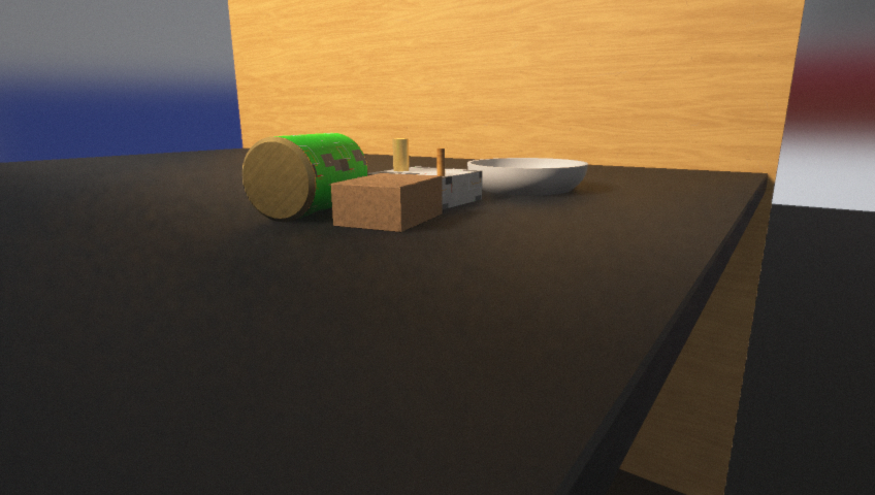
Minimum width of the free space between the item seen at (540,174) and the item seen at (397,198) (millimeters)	127 millimetres
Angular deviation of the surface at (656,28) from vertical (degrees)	0°
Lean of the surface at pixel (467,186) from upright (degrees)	0°
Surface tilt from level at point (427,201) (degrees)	90°
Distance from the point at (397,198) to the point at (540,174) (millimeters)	225 millimetres
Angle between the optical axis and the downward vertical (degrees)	75°
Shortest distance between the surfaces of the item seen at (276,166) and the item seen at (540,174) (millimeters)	142 millimetres
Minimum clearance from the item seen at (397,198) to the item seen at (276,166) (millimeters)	17 millimetres
